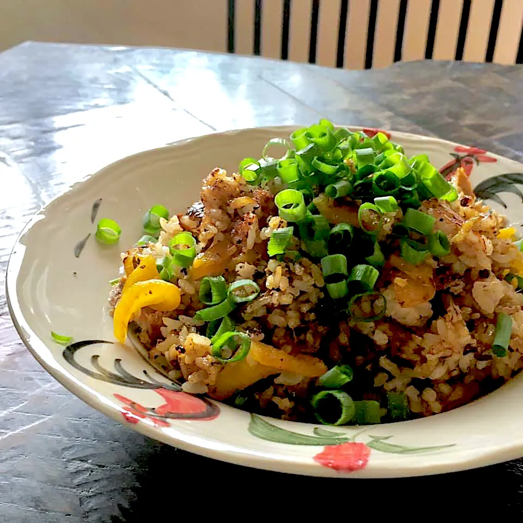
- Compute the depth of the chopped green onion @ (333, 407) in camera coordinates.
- Approximately 11.9 inches
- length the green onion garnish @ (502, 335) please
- Approximately 0.5 inches
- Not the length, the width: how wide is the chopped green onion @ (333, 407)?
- Approximately 0.5 inches
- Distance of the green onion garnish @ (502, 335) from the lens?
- Approximately 12.2 inches
